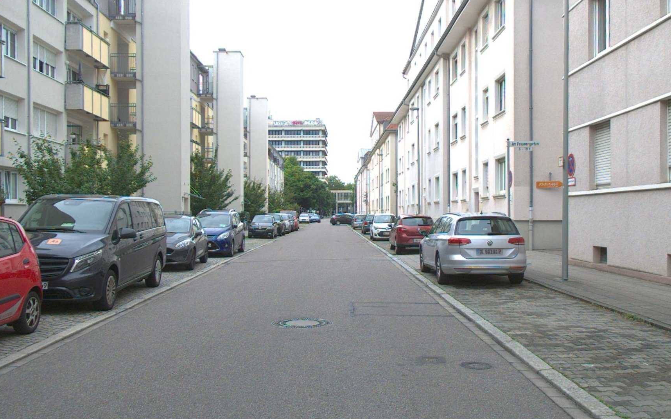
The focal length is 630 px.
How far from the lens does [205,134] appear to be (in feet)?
210

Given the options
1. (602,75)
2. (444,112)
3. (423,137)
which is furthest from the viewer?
(423,137)

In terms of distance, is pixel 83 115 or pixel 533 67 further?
pixel 83 115

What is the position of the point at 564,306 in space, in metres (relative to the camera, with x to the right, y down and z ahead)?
(3.61, 1.46, 9.90)

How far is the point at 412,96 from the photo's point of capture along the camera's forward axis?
161ft

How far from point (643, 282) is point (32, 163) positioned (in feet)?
67.9

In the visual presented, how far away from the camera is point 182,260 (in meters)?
17.2

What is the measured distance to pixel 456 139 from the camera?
33470 mm

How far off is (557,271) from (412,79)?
124 ft

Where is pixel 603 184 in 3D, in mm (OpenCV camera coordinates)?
(6434, -580, 15067)

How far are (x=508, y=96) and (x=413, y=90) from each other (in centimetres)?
2365

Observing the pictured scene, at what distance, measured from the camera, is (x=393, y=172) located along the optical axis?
231 ft

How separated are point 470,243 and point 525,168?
1136cm

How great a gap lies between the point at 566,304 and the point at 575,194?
6.86 metres

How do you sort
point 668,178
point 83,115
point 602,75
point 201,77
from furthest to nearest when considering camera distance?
point 201,77
point 83,115
point 602,75
point 668,178

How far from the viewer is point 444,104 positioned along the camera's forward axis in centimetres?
3572

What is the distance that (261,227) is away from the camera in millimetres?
40908

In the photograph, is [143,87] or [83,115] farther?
[143,87]

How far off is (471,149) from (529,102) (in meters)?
7.75

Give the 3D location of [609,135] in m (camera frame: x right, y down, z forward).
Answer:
(6.40, -1.66, 14.65)

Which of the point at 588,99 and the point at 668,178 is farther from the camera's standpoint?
the point at 588,99

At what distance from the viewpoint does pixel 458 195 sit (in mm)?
33154

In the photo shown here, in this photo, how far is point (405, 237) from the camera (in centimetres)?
2336
